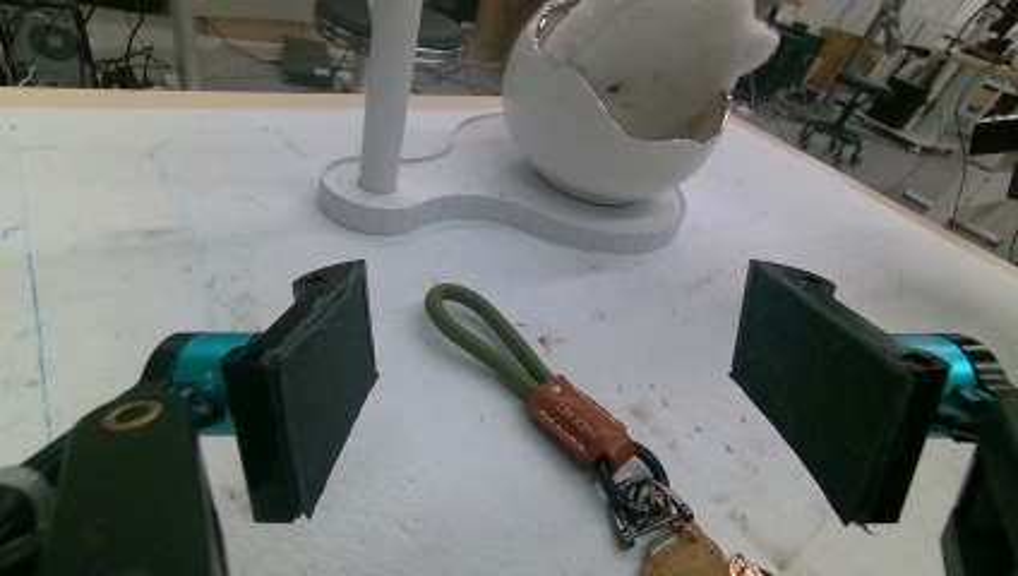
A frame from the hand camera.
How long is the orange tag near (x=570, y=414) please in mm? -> 39mm or so.
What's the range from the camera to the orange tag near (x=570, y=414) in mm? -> That's 187mm.
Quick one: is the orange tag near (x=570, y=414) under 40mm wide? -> Yep.
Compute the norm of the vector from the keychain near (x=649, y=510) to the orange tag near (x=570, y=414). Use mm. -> About 40mm.
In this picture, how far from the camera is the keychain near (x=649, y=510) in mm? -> It's 170mm away.
